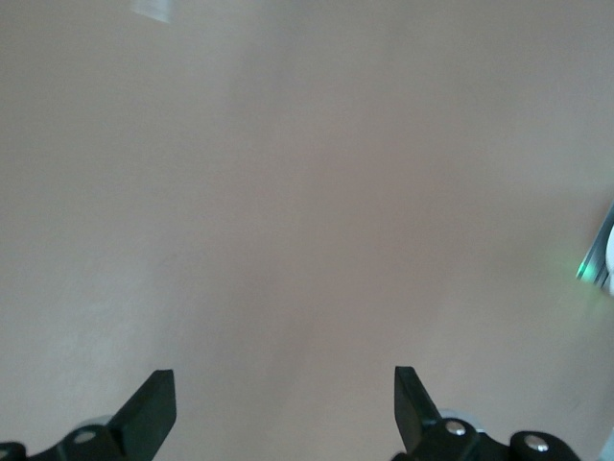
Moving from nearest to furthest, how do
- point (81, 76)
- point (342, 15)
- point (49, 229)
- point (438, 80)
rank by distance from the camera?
point (81, 76)
point (49, 229)
point (342, 15)
point (438, 80)

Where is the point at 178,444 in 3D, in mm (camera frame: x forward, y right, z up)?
(438, -156, -249)

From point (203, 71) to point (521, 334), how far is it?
0.550m

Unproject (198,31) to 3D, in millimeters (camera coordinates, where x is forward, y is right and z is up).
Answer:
(344, -104, 189)

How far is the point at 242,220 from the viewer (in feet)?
1.302

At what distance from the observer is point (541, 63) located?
44.9 centimetres

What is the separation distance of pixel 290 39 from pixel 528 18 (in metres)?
0.287

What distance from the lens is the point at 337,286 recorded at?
446mm

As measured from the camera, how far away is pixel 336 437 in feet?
1.635

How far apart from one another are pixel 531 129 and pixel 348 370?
1.261ft

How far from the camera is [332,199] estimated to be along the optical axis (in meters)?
0.418

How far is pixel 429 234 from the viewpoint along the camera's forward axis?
1.521ft

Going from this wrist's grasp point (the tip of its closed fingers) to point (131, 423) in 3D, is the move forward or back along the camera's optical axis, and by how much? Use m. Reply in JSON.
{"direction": "back", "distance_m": 0.049}

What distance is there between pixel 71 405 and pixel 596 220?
715 mm

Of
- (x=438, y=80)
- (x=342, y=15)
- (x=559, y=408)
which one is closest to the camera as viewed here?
(x=342, y=15)

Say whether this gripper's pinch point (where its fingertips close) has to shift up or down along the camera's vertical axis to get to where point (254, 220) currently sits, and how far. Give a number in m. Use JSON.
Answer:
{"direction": "up", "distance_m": 0.078}

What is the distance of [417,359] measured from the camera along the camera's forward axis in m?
0.505

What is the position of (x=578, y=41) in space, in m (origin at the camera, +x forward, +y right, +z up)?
(0.455, 0.330, 0.237)

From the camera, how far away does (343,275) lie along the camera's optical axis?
445 millimetres

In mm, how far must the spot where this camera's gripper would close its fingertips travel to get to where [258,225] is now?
253

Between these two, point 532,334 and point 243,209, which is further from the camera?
point 532,334

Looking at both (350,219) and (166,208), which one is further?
(350,219)

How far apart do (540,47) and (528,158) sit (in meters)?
0.131

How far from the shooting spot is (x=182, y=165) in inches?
14.49

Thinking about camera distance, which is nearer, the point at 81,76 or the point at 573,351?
the point at 81,76

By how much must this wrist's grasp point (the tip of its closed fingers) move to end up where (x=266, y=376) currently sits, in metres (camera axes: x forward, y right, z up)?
(0.284, -0.043, -0.110)

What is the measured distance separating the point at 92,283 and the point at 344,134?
303mm
